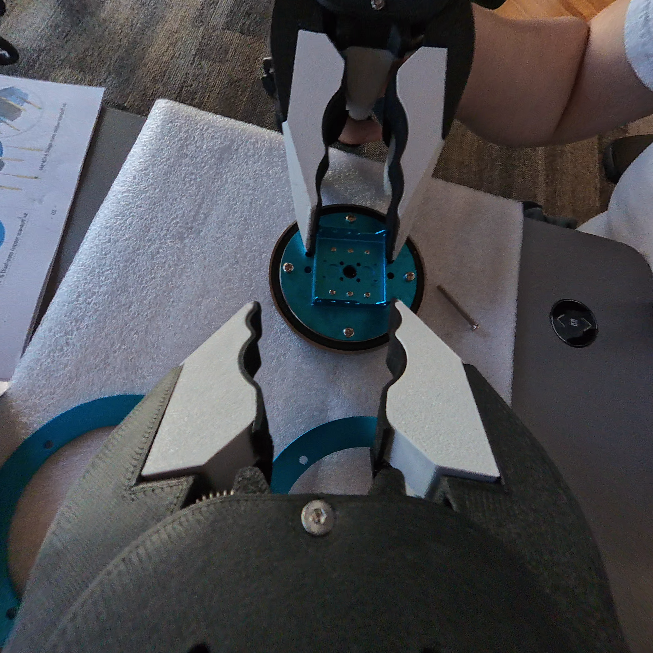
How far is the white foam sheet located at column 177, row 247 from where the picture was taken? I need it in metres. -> ~0.173 m.
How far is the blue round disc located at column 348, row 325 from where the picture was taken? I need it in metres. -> ~0.153 m.
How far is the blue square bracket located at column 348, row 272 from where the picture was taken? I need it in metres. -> ~0.162 m.
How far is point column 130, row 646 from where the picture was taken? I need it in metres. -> ~0.037 m.
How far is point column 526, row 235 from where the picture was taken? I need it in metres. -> ~0.204 m.
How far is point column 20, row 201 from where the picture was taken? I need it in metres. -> ~0.172 m.
